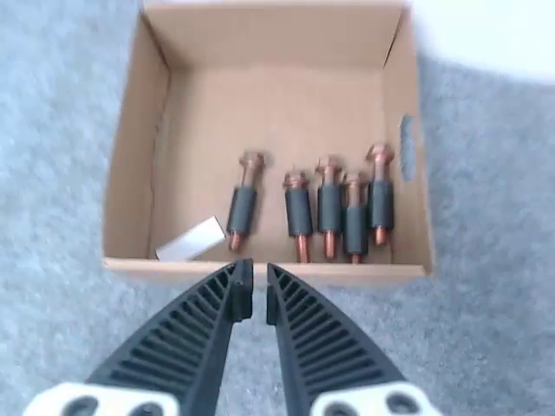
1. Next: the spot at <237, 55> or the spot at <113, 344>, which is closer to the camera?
the spot at <113, 344>
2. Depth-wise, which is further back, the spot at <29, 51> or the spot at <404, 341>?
the spot at <29, 51>
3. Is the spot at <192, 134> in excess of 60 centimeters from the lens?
no
